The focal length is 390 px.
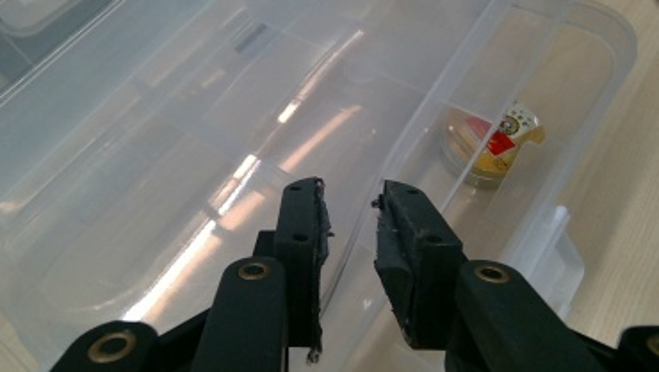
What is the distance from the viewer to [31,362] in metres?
0.252

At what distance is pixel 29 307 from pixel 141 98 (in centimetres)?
19.9

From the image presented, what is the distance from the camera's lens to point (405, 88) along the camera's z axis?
13.64 inches

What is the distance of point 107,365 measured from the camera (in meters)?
0.053

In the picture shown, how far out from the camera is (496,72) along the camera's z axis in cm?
33.8

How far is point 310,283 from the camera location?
79 mm

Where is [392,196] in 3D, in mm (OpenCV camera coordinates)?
(17, 3, 107)

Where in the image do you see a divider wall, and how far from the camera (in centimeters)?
(465,79), 33.7 centimeters

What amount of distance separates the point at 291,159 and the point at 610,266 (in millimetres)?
238

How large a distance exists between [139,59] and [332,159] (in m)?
0.225

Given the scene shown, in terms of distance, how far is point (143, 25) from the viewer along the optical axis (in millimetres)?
376

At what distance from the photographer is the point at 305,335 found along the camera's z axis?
0.078 m

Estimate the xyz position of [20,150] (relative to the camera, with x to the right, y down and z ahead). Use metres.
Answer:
(-0.263, -0.030, 0.320)

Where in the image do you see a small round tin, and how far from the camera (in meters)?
(483, 143), 0.278 meters

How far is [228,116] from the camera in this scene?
13.80 inches

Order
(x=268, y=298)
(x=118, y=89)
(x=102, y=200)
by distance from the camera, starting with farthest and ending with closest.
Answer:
(x=118, y=89), (x=102, y=200), (x=268, y=298)

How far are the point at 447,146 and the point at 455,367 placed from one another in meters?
0.244

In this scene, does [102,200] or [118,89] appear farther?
[118,89]

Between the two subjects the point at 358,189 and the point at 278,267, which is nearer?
the point at 278,267
